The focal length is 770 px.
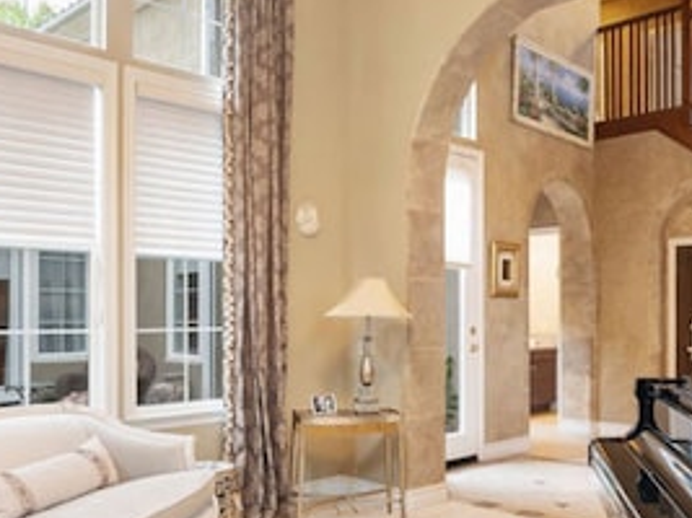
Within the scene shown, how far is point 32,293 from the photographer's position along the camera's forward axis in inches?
159

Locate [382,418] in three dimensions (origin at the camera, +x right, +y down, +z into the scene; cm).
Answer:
(23, 98, 458)

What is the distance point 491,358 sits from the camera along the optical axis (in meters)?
6.77

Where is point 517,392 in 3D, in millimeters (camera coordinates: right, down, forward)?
(1598, 1252, 6976)

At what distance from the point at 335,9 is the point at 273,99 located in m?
1.07

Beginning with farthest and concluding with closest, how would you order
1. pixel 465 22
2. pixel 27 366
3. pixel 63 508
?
pixel 465 22 → pixel 27 366 → pixel 63 508

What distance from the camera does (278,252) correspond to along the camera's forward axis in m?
4.85

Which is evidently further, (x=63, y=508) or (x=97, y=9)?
(x=97, y=9)

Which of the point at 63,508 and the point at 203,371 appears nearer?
the point at 63,508

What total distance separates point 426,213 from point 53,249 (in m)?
2.35

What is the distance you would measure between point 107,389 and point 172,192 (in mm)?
1199

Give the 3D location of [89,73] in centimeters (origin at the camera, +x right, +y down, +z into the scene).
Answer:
(-136, -98, 424)

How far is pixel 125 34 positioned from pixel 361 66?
169 centimetres

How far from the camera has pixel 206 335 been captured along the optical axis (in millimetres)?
4737

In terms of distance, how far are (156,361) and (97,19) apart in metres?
1.92

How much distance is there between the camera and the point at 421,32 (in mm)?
5113

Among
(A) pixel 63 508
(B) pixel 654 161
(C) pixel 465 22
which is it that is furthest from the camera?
(B) pixel 654 161

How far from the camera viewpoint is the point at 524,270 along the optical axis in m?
7.21

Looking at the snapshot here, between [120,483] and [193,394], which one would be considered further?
[193,394]

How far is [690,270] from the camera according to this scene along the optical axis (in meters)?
7.65

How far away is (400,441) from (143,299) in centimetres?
176

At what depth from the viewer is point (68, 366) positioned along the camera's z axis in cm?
416

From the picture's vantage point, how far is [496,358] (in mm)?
6821
